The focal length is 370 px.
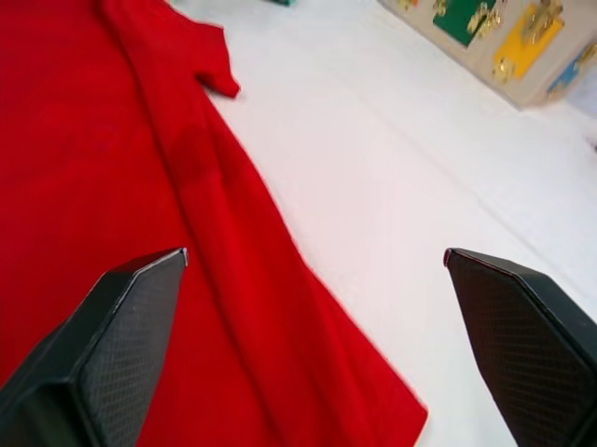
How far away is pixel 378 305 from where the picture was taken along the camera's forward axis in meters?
0.198

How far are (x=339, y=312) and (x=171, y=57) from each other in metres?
0.232

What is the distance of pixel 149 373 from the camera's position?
2.96 inches

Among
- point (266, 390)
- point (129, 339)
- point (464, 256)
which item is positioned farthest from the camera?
point (266, 390)

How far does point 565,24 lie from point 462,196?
0.940 feet

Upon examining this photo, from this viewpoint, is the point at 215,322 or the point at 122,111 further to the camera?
the point at 122,111

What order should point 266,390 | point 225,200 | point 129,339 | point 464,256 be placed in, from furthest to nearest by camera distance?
point 225,200
point 266,390
point 464,256
point 129,339

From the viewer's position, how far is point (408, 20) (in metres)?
0.564

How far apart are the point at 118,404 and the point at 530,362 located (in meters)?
0.074

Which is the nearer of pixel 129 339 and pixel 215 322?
pixel 129 339

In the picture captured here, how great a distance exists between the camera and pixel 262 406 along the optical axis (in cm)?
15.1

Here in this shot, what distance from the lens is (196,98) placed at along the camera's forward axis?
0.859 ft

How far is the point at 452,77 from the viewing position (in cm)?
47.2

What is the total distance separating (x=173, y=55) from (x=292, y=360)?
0.248 m

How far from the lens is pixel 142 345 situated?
0.072 metres

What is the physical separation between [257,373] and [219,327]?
0.090ft

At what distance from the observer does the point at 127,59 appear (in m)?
0.276

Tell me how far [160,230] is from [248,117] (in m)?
0.130

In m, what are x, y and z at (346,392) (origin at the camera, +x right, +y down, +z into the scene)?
(0.020, 0.074, 0.157)

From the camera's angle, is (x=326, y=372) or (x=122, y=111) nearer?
(x=326, y=372)

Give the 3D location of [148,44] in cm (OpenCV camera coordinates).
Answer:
(-11.7, -13.7, 28.1)

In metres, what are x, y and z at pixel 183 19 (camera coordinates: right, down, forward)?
(-0.110, -0.191, 0.342)

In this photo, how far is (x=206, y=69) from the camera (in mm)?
293
